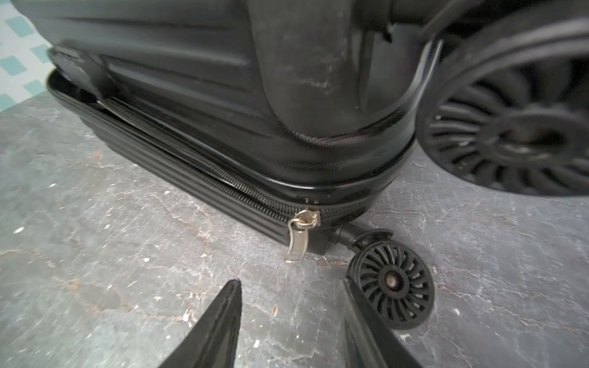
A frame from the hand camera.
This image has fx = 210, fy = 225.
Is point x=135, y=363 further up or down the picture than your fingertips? down
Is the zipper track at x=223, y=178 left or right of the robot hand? left
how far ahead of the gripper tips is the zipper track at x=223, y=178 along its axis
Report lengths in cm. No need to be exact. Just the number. 6
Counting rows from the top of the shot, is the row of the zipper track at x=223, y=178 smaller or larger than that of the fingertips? smaller
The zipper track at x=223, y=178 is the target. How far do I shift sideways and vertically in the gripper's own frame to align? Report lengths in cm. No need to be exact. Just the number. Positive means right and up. [-4, 3]
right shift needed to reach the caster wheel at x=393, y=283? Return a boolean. true
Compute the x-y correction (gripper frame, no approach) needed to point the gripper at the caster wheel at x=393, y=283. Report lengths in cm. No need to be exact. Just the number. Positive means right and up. [8, -4]
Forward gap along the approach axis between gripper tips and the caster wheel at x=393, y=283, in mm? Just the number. 42
